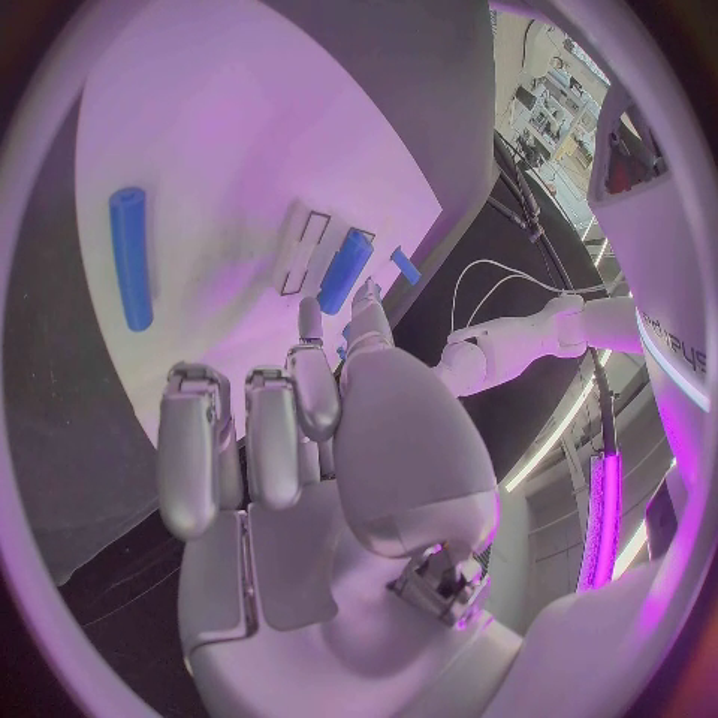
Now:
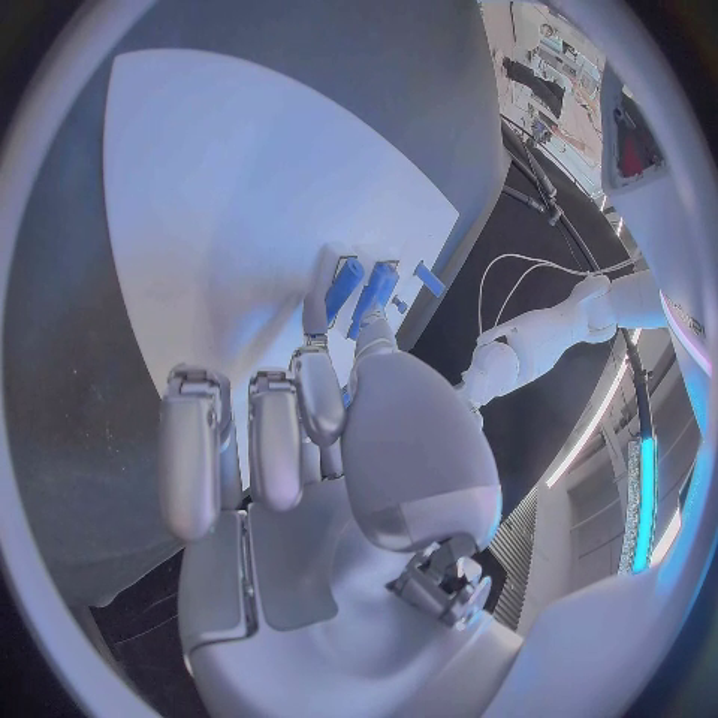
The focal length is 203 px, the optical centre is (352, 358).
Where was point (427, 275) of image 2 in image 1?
[405, 263]
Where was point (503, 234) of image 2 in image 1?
[484, 240]
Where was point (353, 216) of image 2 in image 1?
[332, 176]
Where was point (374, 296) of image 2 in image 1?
[346, 265]
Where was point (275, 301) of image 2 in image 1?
[240, 249]
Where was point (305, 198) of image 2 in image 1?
[283, 143]
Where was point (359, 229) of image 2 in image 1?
[337, 192]
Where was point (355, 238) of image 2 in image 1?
[331, 200]
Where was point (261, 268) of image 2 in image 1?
[227, 208]
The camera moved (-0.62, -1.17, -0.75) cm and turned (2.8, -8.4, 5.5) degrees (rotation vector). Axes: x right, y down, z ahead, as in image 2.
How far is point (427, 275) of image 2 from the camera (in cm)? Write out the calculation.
In image 1: (405, 263)
Lens distortion: too large to triangulate
Depth by eye ≈ 24.9 cm
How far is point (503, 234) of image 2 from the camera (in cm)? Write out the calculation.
In image 1: (484, 240)
Lens distortion: too large to triangulate
Depth by eye ≈ 53.7 cm
